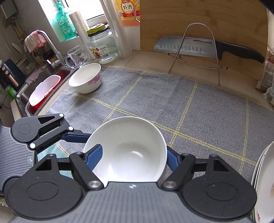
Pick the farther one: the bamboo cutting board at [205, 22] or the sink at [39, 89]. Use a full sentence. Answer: Of the pair the bamboo cutting board at [205, 22] and the sink at [39, 89], the one farther out is the sink.
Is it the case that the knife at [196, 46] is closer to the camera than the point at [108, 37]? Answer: yes
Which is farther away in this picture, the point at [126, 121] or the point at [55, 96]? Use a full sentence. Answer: Looking at the point at [126, 121] and the point at [55, 96], the one further back is the point at [55, 96].
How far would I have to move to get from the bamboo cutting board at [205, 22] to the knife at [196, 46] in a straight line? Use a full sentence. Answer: In the real scene, the bamboo cutting board at [205, 22] and the knife at [196, 46] are separated by 7.0 centimetres, point to point.
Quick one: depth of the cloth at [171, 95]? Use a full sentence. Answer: The picture puts the cloth at [171, 95] at a depth of 28.0 centimetres.
